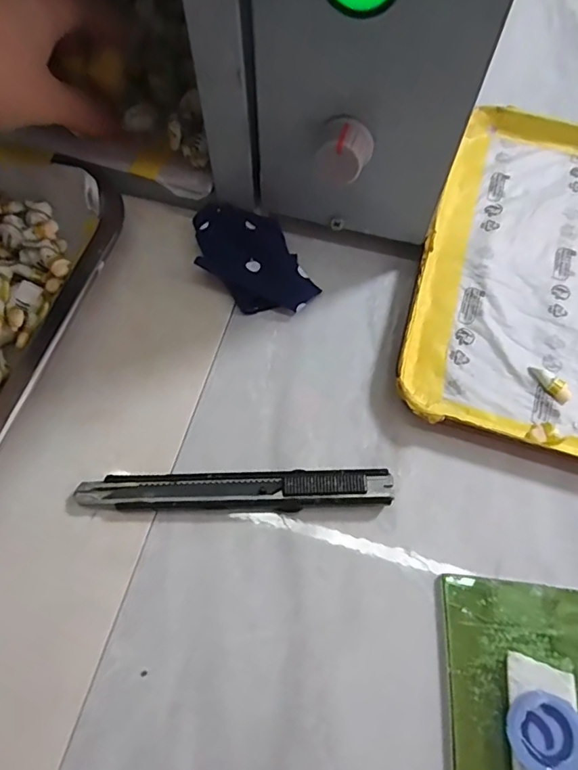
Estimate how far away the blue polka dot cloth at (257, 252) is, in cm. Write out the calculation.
Edges: (203, 207), (301, 308)
Actual span across the line of sight ~ 7.3 cm
Span in pixels = sqrt((301 - 203)**2 + (308 - 207)**2) = 141 px
Focal length ~ 520 px
Distance from the camera = focal length * actual span / span in pixels = 520 * 7.3 / 141 = 26.9 cm
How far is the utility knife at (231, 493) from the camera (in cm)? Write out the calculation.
Edges: (71, 495), (393, 489)
Actual span across the line of sight ~ 14.0 cm
Span in pixels = sqrt((393 - 71)**2 + (495 - 489)**2) = 322 px
Distance from the camera = focal length * actual span / span in pixels = 520 * 14.0 / 322 = 22.6 cm
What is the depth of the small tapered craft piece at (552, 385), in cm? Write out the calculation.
Edges: (529, 367), (568, 401)
Actual span across the line of sight ~ 2.5 cm
Span in pixels = sqrt((568 - 529)**2 + (401 - 367)**2) = 52 px
Distance from the camera = focal length * actual span / span in pixels = 520 * 2.5 / 52 = 25.0 cm
